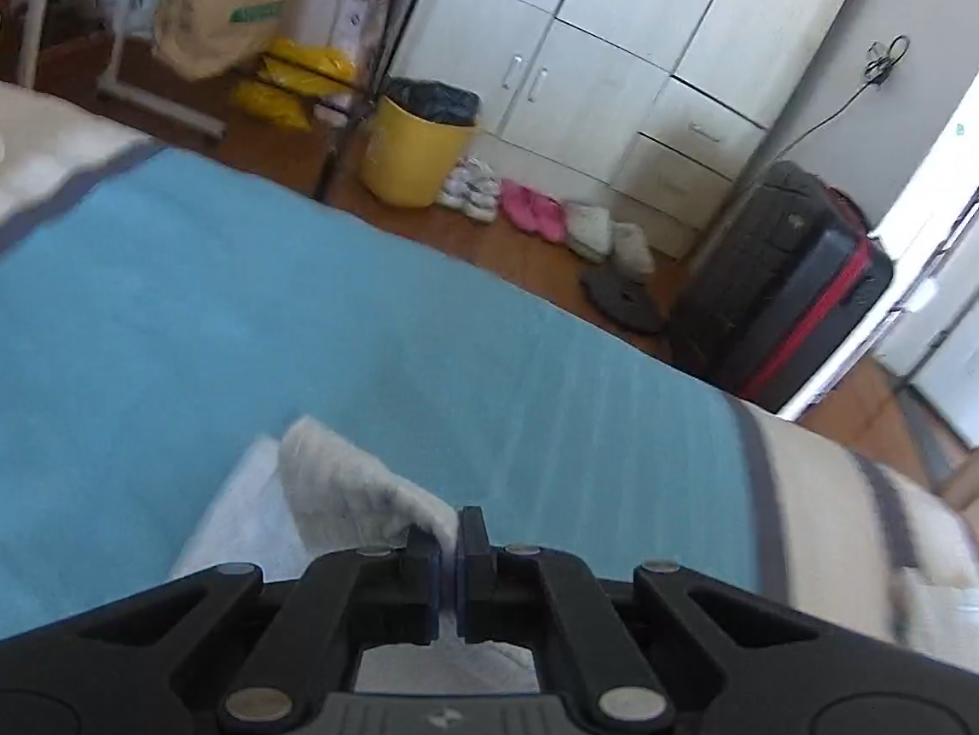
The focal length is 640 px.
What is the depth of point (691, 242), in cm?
180.1
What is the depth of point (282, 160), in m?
1.385
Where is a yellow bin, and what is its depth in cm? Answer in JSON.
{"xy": [411, 154], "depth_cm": 132.6}
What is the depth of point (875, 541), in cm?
41.4
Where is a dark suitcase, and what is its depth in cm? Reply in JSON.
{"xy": [795, 273], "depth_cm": 95.0}
